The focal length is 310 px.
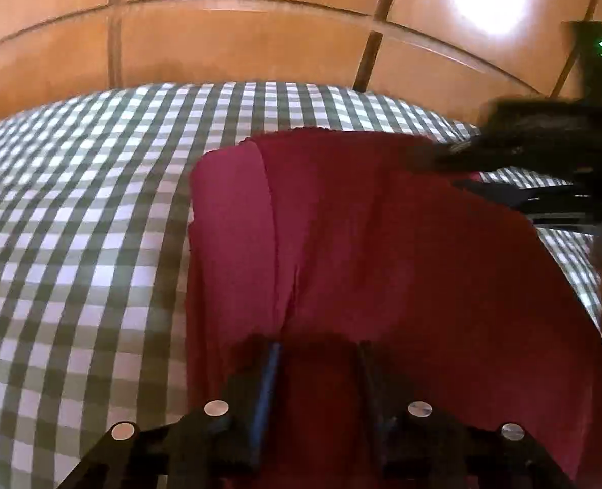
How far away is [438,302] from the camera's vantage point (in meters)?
0.125

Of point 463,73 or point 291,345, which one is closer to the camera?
point 291,345

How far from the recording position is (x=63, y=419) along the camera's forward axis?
0.355 ft

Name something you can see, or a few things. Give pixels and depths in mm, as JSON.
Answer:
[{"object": "dark red garment", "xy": [368, 261], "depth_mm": 133}, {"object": "green-and-white checked bedcover", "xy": [53, 250], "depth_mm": 175}]

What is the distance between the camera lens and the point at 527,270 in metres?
0.133

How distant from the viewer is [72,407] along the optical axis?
11.4 cm

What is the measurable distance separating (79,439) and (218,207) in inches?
5.45

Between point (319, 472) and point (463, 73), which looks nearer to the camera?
point (319, 472)

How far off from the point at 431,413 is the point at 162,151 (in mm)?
290

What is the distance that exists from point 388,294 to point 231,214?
3.01 inches

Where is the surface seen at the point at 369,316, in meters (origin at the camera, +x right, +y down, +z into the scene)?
(0.027, 0.029, 0.121)

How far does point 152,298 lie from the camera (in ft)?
0.550

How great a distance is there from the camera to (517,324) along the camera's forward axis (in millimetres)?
116

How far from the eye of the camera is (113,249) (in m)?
0.186

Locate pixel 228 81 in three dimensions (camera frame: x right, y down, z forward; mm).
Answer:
(-109, -245, 415)

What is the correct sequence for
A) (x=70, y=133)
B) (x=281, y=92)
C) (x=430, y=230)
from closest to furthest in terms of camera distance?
(x=430, y=230), (x=70, y=133), (x=281, y=92)

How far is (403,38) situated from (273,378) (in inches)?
18.55

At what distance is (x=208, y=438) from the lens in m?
0.060
